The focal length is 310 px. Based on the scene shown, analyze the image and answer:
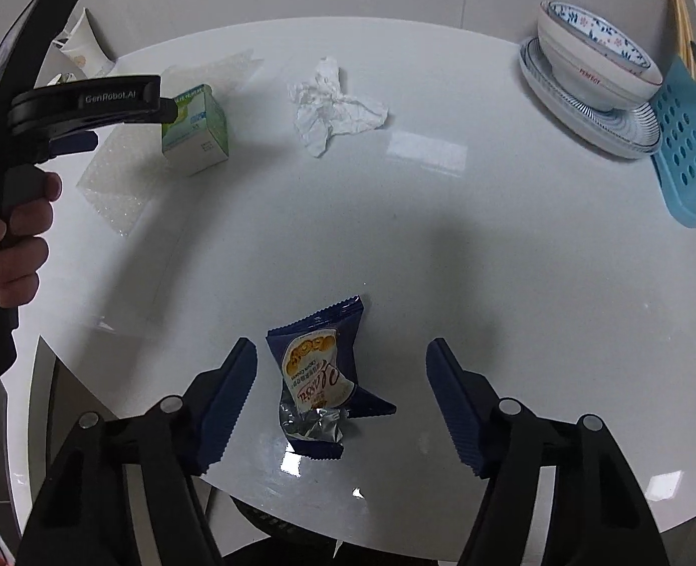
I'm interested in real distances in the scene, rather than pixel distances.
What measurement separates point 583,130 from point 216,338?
0.364 m

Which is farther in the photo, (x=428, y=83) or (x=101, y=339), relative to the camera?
(x=428, y=83)

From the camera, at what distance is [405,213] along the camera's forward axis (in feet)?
0.724

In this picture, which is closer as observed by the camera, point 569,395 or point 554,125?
point 569,395

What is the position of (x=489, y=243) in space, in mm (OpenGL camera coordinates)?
(102, 27, -206)

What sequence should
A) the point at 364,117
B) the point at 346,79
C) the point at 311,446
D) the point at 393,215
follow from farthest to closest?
the point at 346,79, the point at 364,117, the point at 393,215, the point at 311,446

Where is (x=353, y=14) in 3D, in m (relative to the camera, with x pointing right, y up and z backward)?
(0.009, 0.371, -0.310)

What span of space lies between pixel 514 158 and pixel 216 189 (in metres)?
0.265

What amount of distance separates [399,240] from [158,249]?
21.0 cm

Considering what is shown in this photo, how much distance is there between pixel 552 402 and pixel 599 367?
5.0cm

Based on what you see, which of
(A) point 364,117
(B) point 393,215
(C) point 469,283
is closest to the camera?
(C) point 469,283

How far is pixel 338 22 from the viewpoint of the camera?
313 millimetres

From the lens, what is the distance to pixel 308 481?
177mm

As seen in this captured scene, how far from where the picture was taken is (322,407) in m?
0.149

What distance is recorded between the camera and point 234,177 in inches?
9.88

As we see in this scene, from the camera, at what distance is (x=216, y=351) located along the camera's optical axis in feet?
0.686

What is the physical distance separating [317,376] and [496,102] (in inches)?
11.54

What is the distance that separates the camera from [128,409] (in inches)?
8.02

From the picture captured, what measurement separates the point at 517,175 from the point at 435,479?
0.238 metres

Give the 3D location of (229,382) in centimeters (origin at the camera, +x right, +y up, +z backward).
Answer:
(-3.8, -3.2, -9.0)

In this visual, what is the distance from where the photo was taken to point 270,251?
0.225 meters

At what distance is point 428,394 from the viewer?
184 millimetres

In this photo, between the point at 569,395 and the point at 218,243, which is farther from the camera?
the point at 218,243
